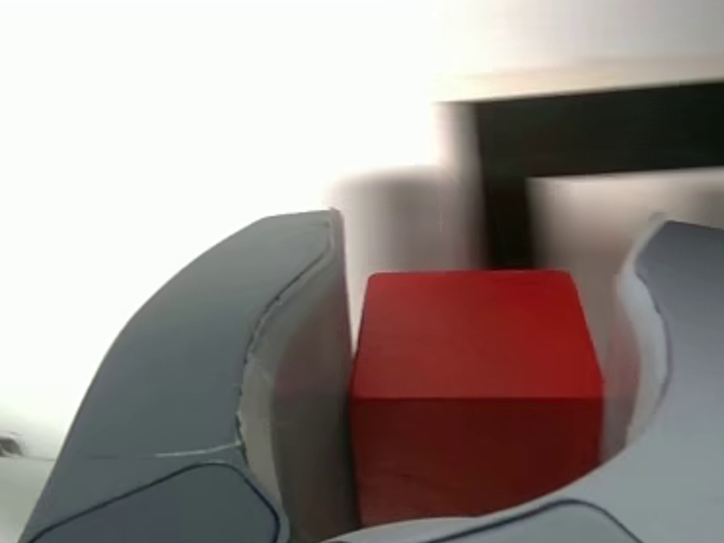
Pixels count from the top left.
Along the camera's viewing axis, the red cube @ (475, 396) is 11.4 cm out.
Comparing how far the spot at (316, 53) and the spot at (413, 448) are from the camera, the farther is the spot at (316, 53).
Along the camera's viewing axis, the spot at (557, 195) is 16.0 cm out.
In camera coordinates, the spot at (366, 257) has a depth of 18.1 cm.
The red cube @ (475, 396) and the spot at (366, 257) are 7.2 cm apart.
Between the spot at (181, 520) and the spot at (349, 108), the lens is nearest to the spot at (181, 520).
